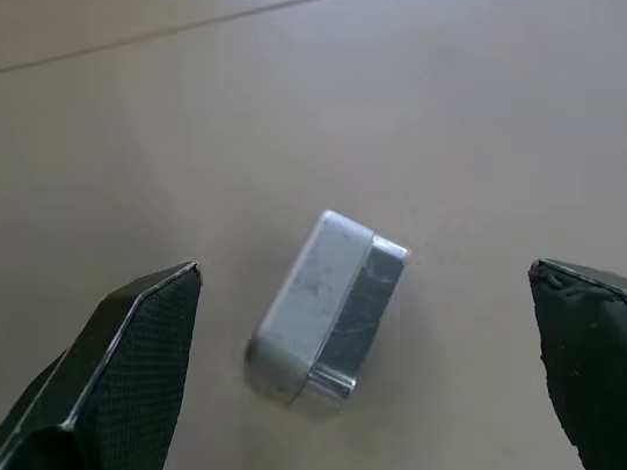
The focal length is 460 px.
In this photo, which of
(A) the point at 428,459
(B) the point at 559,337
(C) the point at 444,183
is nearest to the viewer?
(B) the point at 559,337

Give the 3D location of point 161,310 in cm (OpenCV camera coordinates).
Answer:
(-2.6, 1.3, 8.0)

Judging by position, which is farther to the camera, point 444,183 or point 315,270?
point 444,183

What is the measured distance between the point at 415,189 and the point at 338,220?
0.046m

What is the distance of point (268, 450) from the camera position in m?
0.112

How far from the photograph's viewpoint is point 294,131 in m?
0.175

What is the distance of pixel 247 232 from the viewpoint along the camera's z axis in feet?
0.485

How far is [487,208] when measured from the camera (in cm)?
17.0

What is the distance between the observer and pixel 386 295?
0.123 m

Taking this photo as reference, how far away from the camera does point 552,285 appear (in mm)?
88

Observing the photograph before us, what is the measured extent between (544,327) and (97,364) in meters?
0.081

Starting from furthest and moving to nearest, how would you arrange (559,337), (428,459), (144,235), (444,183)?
(444,183), (144,235), (428,459), (559,337)

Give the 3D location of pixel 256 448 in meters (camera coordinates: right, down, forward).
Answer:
(-0.014, 0.053, 0.112)

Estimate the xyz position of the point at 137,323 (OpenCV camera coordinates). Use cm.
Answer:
(-2.7, 1.4, 7.0)

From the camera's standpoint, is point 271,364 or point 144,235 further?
point 144,235

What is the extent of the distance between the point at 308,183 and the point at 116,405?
112 millimetres

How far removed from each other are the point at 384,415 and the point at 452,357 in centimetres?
2.5

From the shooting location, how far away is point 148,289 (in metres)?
0.077

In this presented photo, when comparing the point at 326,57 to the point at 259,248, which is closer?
the point at 259,248

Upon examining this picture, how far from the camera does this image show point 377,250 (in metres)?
0.130

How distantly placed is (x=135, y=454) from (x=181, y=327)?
0.027m

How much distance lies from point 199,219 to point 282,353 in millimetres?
56

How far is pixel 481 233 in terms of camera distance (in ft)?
0.535
